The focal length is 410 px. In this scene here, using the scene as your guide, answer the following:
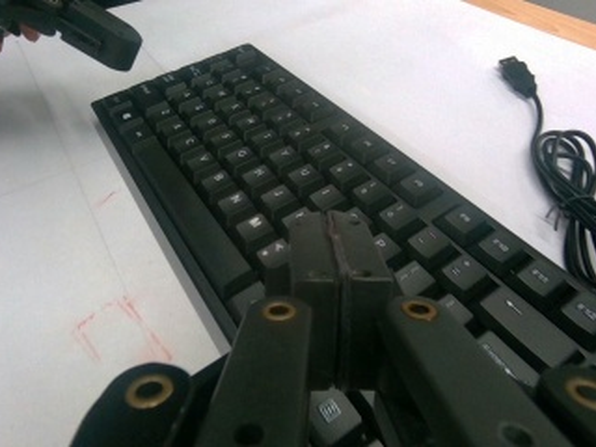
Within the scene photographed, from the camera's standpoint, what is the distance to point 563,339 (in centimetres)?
14.3

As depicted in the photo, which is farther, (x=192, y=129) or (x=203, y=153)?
(x=192, y=129)

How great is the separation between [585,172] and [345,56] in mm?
192

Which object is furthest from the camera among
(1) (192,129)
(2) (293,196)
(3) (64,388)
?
(1) (192,129)

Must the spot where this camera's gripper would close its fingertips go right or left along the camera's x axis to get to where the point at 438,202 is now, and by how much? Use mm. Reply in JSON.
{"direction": "right", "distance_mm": 60}

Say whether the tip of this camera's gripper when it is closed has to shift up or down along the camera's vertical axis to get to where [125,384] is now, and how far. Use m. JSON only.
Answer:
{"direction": "down", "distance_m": 0.017}

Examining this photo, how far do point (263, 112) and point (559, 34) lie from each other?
0.949 feet

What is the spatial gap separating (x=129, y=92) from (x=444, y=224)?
0.727ft

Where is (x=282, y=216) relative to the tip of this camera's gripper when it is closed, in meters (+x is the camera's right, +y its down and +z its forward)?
(-0.014, -0.009, 0.077)

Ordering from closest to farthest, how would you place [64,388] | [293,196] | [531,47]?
[64,388]
[293,196]
[531,47]

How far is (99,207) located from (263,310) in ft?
0.61

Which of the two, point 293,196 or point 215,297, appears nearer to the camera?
point 215,297

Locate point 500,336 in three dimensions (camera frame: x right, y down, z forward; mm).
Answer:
(74, 41, 149)

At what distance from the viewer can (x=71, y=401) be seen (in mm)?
154

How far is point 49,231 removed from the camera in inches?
8.38

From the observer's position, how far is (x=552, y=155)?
229 millimetres

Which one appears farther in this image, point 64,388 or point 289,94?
point 289,94

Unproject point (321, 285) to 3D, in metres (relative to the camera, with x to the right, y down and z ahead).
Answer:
(0.004, 0.012, 0.078)

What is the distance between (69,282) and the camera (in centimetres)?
19.1

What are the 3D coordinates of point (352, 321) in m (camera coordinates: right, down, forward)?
(0.011, 0.019, 0.079)

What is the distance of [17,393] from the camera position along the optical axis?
0.514 ft

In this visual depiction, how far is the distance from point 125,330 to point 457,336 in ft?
0.49

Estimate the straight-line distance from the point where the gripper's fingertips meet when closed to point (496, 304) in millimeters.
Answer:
83

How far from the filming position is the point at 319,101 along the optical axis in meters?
0.25

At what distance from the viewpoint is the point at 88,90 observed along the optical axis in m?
0.31

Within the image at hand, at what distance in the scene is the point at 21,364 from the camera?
0.17m

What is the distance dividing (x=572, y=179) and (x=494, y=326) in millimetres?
124
